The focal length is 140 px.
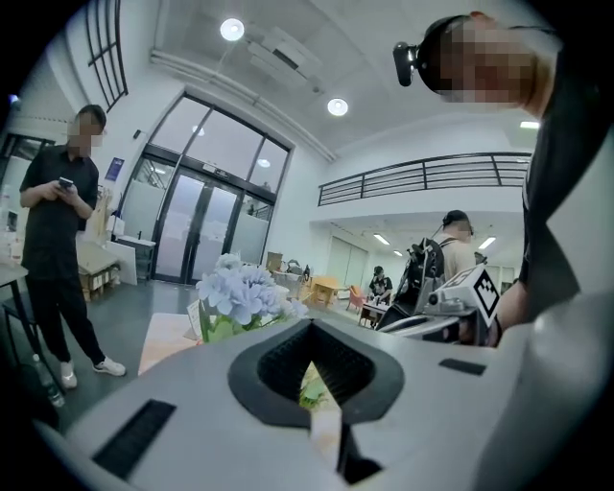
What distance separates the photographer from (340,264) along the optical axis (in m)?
5.879

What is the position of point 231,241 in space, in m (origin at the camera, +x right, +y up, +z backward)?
(-1.905, 0.134, -3.301)

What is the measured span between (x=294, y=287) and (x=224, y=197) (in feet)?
9.772

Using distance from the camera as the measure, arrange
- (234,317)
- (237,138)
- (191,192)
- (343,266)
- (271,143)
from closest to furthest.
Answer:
1. (234,317)
2. (191,192)
3. (237,138)
4. (271,143)
5. (343,266)

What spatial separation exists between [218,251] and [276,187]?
2.457 m

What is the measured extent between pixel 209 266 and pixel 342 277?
4.900m

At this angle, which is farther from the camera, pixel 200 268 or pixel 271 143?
pixel 271 143

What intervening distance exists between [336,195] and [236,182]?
2.822 meters

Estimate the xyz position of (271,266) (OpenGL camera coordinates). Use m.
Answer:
(-0.888, -0.466, -3.364)

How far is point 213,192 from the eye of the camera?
9.568 feet

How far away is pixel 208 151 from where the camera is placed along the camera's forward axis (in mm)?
2721

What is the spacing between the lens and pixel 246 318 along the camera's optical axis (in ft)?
0.461

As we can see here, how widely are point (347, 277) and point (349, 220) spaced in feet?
11.096

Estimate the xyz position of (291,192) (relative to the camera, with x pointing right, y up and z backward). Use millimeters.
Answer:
(-531, 1598, -4069)

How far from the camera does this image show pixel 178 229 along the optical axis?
248.3 centimetres

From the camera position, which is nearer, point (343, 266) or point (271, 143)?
point (271, 143)

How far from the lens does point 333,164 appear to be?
4701mm

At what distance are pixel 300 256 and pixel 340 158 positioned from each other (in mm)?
3620

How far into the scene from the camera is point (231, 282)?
0.488ft

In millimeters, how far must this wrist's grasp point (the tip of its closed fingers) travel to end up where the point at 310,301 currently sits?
4579

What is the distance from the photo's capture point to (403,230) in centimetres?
396.2

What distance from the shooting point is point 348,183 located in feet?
12.723

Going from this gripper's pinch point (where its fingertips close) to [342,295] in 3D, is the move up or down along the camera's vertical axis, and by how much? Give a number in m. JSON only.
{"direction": "down", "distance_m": 2.075}

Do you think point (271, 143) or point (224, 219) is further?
point (271, 143)

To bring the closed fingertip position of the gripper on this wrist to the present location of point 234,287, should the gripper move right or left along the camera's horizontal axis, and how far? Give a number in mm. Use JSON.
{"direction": "left", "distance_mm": 89}

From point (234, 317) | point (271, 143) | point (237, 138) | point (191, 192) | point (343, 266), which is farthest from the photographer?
point (343, 266)

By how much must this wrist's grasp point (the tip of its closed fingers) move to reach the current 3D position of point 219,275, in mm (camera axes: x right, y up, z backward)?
(-112, 20, -40)
